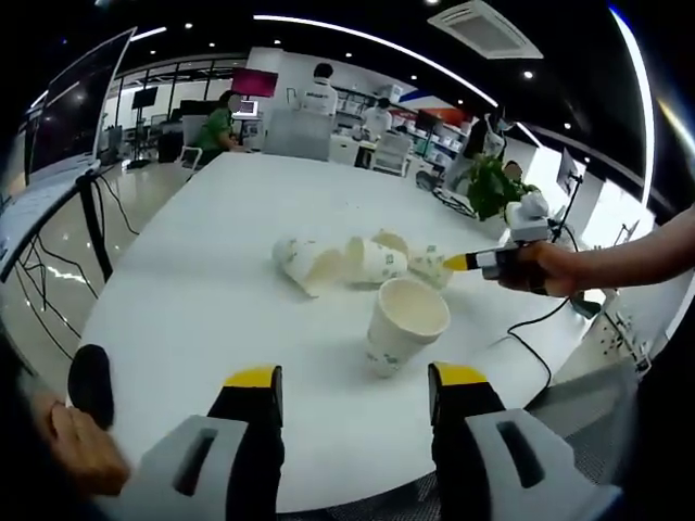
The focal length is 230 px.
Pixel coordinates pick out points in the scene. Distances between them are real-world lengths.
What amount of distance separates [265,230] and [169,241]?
193mm

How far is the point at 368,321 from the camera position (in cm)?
30.4

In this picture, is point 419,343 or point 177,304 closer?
point 419,343

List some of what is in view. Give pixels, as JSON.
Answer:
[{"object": "upright cup", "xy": [399, 323]}]

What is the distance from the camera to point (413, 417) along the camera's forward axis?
0.651 feet

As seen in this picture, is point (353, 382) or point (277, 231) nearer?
point (353, 382)

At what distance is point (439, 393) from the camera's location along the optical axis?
77 mm

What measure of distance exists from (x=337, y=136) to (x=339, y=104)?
1.950 m

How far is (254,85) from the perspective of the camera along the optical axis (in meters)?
1.886

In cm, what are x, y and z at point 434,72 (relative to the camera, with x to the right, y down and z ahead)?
(183.3, -424.3, 360.5)

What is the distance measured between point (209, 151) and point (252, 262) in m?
2.027

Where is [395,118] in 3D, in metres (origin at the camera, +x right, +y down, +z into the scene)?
(1.015, -3.393, 4.660)

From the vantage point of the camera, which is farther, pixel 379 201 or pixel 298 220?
pixel 379 201

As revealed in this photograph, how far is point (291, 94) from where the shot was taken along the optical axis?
3465mm

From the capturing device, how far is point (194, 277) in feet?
0.906

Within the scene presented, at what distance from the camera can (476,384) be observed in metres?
0.077

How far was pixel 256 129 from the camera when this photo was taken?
3.361 meters

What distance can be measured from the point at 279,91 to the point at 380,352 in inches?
186.49
